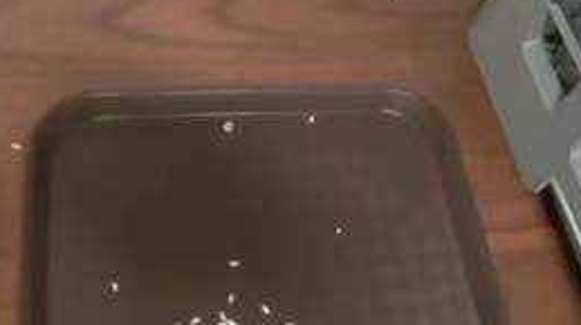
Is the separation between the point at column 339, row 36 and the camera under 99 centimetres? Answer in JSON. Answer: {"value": true}
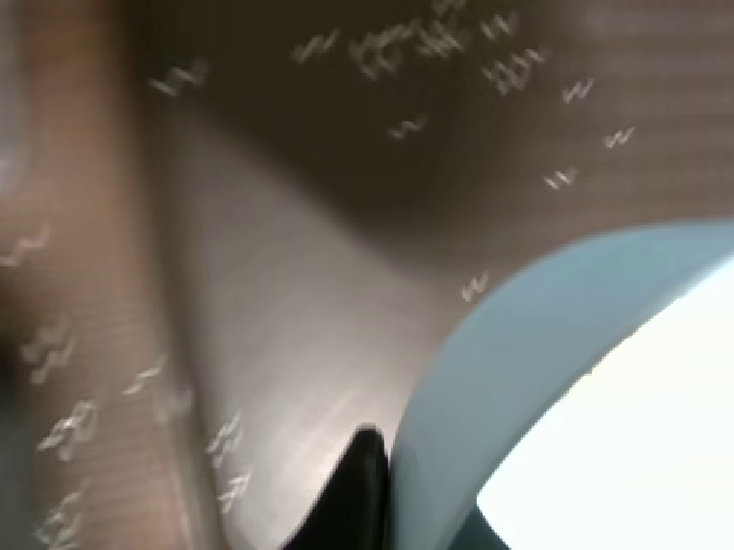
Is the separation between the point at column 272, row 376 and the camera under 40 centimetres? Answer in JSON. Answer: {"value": true}
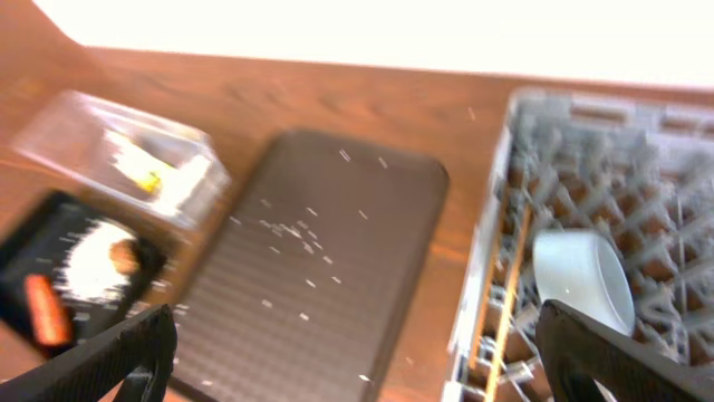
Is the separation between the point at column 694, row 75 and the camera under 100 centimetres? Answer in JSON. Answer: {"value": true}
